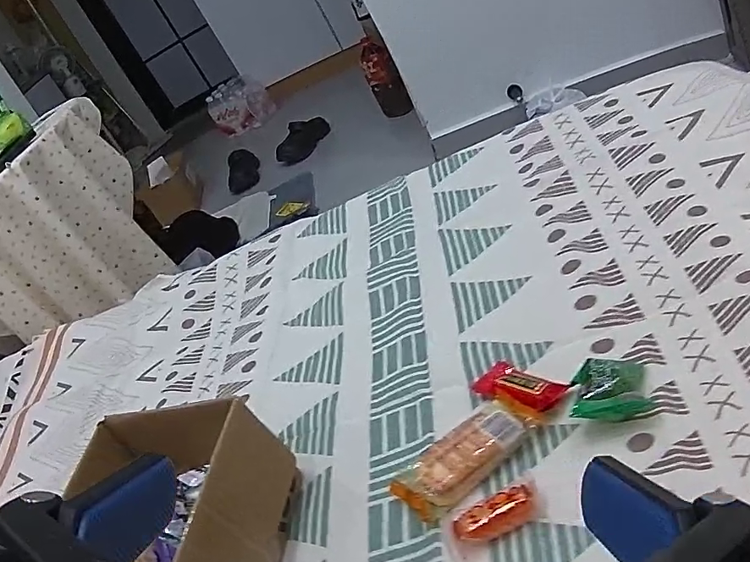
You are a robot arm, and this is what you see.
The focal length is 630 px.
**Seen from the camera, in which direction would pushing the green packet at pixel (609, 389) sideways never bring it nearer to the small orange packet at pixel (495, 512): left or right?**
right

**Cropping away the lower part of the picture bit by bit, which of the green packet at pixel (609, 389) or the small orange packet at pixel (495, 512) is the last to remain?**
the green packet

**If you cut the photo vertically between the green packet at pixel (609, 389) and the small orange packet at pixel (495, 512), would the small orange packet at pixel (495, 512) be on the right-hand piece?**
no

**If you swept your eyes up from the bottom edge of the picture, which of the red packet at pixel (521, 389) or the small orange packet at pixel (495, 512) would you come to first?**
the small orange packet

